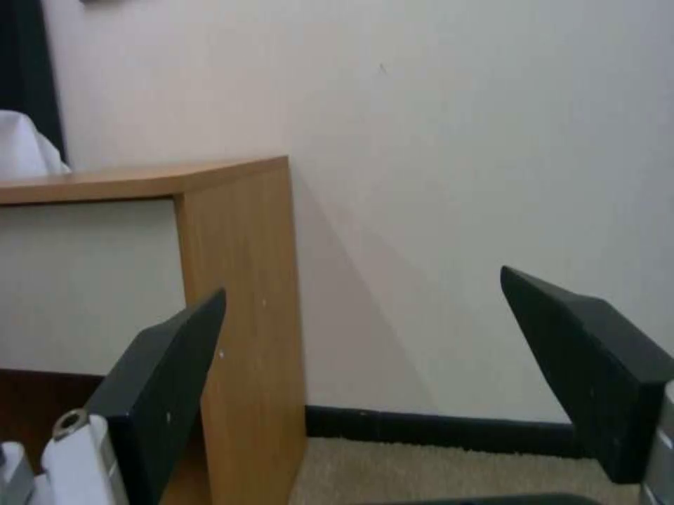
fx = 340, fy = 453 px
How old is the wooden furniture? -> Can't tell from the photo.
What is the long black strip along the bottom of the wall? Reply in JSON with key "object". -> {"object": "baseboard"}
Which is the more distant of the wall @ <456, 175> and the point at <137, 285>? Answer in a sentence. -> Between the wall @ <456, 175> and the point at <137, 285>, the object deeper in the scene is the wall @ <456, 175>.
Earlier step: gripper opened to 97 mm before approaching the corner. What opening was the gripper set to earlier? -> The gripper was opened to 97 mm.
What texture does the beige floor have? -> The floor has a speckled, carpet-like texture.
